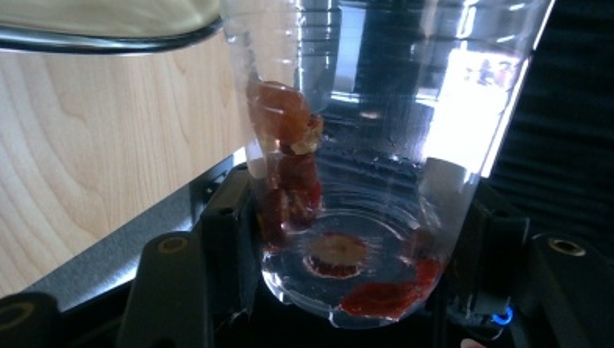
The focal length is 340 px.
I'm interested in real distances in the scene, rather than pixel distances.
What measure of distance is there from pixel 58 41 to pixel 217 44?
274mm

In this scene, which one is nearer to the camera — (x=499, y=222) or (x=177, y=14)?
(x=499, y=222)

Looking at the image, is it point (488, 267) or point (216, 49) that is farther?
point (216, 49)

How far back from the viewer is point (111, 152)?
241 mm

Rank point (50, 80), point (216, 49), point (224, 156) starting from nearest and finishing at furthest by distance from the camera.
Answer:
point (50, 80), point (216, 49), point (224, 156)

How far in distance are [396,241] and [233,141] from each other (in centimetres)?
34.6

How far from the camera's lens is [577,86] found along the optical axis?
1912mm

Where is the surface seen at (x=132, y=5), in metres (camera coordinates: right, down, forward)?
(-0.051, -0.049, 0.098)

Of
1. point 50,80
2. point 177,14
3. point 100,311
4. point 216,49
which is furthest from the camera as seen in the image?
point 216,49

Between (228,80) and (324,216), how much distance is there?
31.4 cm

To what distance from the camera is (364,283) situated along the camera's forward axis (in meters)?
0.08

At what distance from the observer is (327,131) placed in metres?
0.07

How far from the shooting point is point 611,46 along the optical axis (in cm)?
178.7

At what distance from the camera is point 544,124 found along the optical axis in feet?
6.78

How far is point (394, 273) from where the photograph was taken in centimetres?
7.6

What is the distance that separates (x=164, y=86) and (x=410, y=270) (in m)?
0.26

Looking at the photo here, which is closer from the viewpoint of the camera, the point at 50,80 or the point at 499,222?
the point at 499,222

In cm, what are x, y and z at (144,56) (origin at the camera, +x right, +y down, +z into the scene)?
(-11.8, -8.5, 24.6)

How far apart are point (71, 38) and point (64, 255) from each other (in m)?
0.21

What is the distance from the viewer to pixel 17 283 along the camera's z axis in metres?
0.20

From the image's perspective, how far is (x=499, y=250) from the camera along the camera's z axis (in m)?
0.07

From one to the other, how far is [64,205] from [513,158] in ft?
8.35

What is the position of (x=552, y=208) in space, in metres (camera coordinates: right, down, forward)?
(1.621, 0.227, 2.207)
